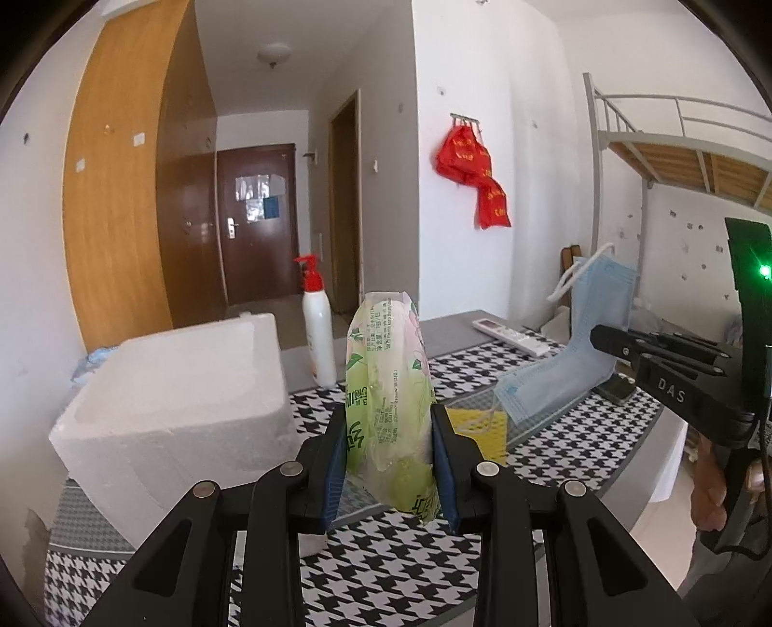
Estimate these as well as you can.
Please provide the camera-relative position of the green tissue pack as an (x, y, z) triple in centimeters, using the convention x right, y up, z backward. (0.0, -2.1, -10.2)
